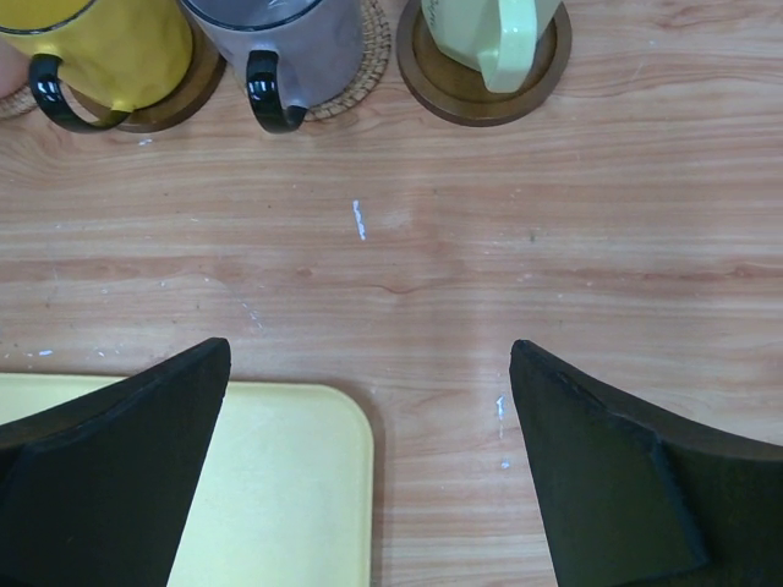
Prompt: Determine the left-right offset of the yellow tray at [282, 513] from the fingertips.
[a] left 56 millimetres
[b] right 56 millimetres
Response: a

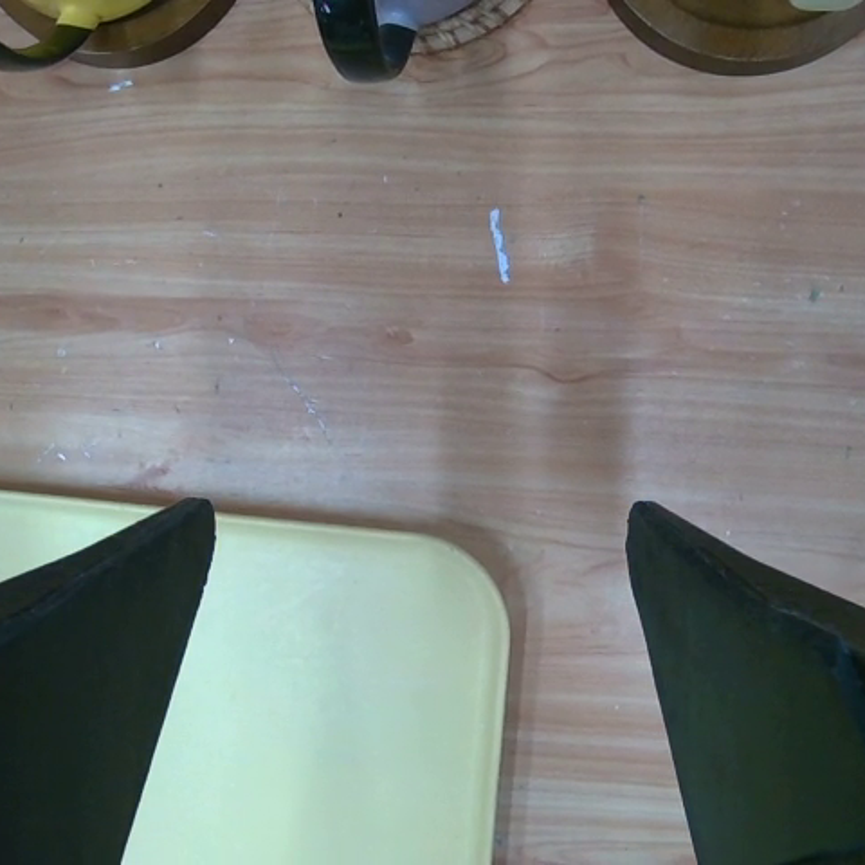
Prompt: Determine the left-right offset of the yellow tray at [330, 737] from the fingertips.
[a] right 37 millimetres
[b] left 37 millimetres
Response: b

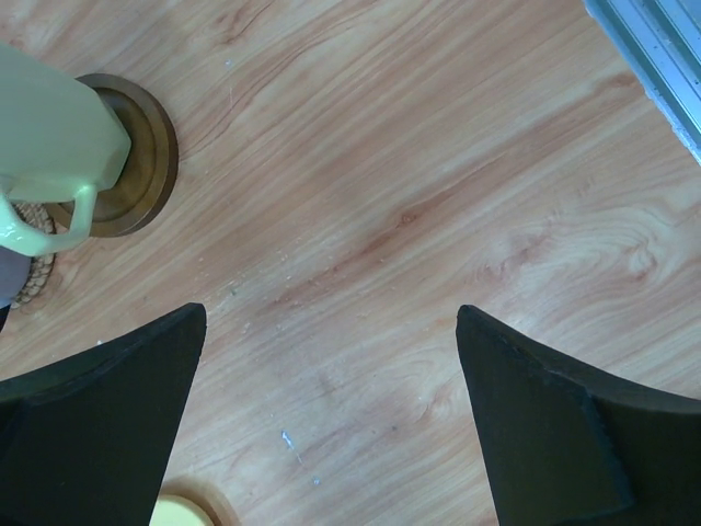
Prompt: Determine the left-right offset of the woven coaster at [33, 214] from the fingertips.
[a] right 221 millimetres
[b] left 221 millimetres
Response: b

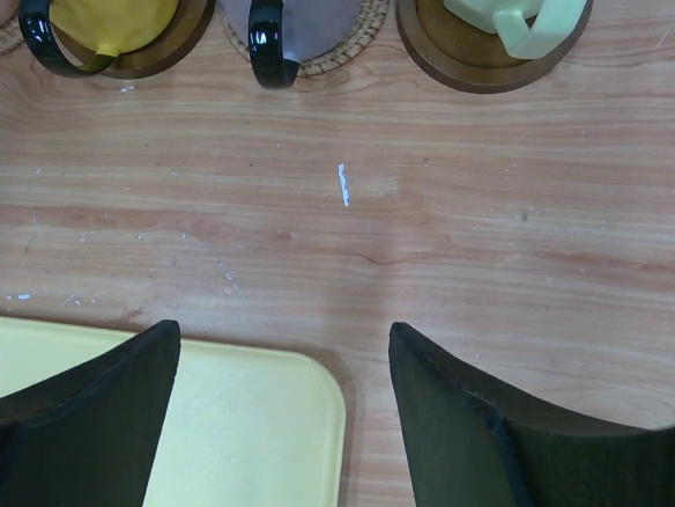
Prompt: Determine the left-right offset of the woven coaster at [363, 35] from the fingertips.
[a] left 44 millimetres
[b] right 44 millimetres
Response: b

